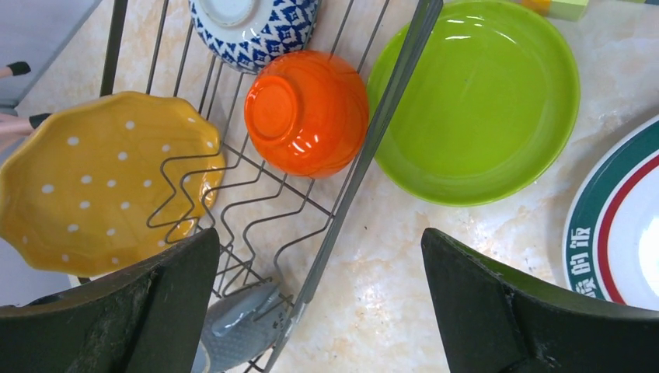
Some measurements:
How far left or right of the fingertips is the white green-rimmed plate near (611, 225)?
A. 19 cm right
B. 19 cm left
-> A. 19 cm right
In the approach direction, what's the distance between the fingertips and the white green-rimmed plate near (611, 225)?
A. 2 cm
B. 4 cm
-> B. 4 cm
Sighting down the gripper, is the orange-red bowl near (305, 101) within 1 cm of that line?
A. No
B. Yes
-> A. No
Is the lime green plate near (479, 131) positioned less than 10 cm from the arm's fingertips?
A. Yes
B. No
-> B. No
Is the gripper more to the left than the woven-look yellow scalloped plate near (85, 186) is?
A. No
B. Yes
-> A. No
Camera view: the dish rack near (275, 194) left or right of the gripper?
A. left
B. right
-> A. left
